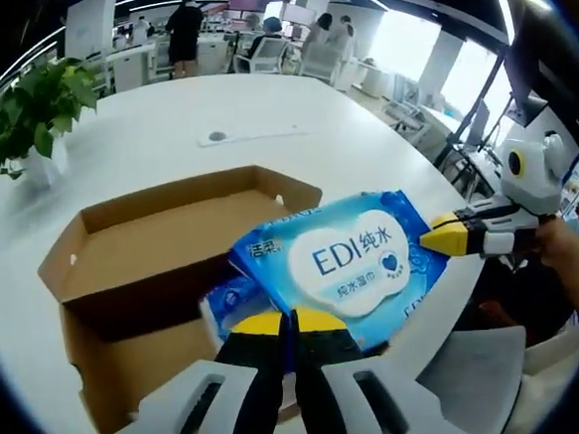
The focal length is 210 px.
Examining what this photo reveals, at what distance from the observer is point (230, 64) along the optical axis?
223.7 cm

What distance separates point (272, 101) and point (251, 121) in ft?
0.61

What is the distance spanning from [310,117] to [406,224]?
0.54 meters

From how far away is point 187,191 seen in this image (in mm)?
282

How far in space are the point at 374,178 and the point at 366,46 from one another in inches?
200.19

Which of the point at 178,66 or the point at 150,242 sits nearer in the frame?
the point at 150,242

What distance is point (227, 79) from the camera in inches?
29.09

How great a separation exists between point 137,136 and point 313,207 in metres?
0.48

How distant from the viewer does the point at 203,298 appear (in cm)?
19.6

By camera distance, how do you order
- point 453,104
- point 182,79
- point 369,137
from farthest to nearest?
point 453,104
point 182,79
point 369,137

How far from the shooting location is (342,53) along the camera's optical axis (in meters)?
2.46

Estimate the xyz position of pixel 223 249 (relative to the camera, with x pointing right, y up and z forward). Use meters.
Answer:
(-0.060, -0.030, 0.185)

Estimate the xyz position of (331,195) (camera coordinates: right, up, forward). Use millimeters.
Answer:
(80, 42, 394)

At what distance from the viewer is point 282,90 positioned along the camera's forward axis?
2.405 ft

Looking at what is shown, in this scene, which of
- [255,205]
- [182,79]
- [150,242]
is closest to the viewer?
[150,242]

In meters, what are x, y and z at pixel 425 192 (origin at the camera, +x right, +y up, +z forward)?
(0.381, 0.070, 0.497)

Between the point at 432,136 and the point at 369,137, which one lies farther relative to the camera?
the point at 432,136

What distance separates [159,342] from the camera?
0.18 metres

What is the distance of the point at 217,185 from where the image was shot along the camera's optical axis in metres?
0.30

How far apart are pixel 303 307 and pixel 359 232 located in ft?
0.25

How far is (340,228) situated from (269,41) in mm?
2518

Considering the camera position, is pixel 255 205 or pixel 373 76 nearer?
pixel 255 205

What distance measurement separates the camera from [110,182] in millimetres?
297
